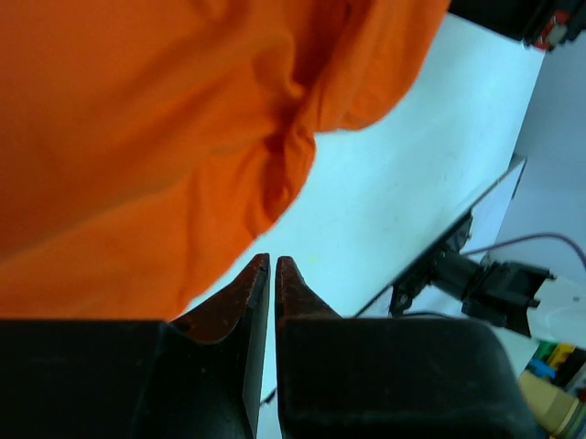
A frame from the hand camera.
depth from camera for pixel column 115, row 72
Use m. 0.146 metres.
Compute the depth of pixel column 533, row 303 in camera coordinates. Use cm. 41.6 centimetres.
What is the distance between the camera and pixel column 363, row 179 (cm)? 31.4 centimetres.
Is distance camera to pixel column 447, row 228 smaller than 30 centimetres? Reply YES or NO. NO.
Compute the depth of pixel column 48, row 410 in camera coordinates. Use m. 0.030 metres.
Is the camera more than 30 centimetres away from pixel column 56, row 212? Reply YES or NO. NO.
